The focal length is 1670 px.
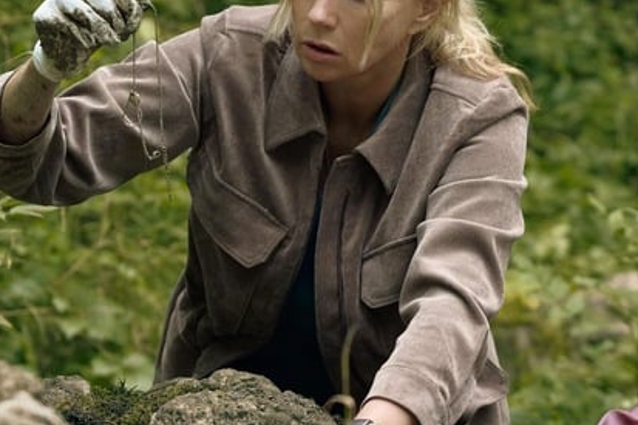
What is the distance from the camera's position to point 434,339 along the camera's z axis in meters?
3.04

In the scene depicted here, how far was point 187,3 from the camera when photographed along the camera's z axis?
7.45 meters

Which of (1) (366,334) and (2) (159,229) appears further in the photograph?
(2) (159,229)

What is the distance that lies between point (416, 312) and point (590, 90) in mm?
5446

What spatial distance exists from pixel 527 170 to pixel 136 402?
14.5ft

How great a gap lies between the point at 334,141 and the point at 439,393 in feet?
2.65

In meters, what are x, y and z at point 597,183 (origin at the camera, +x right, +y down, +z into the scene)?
(1.25, -0.13, 7.43)

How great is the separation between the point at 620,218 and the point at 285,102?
66.9 inches

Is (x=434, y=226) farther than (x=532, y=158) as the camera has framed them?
No

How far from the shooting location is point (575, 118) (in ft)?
26.7

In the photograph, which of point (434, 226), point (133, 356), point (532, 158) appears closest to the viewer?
point (434, 226)

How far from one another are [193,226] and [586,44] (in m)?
5.54

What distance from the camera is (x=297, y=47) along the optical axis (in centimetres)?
341

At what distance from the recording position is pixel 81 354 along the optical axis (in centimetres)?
498

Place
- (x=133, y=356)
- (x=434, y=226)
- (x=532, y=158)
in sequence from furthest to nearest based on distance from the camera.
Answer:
(x=532, y=158) → (x=133, y=356) → (x=434, y=226)

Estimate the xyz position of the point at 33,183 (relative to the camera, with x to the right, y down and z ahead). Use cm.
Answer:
(-55, -6, 333)

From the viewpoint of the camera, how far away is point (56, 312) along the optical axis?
497 centimetres

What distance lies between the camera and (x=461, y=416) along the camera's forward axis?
3.47 m

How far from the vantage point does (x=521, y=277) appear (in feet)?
18.0

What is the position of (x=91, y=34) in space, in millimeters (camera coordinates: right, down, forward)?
(-399, -313, 3027)

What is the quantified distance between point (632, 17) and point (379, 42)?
6.24m

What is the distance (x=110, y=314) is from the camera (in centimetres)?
496

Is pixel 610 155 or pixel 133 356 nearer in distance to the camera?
pixel 133 356
